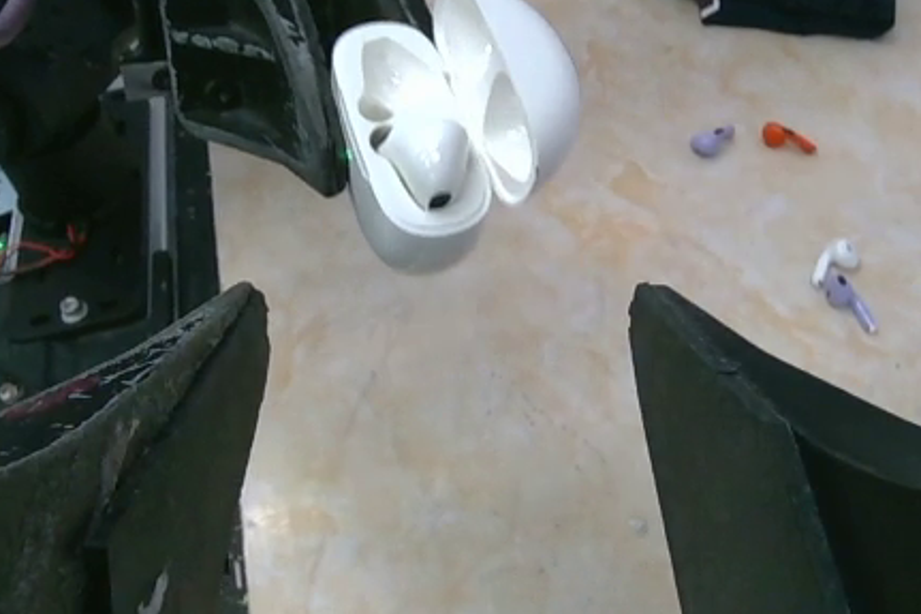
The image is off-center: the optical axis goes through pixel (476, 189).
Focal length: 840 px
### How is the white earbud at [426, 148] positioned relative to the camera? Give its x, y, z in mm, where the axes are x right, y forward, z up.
[-8, 139, 7]

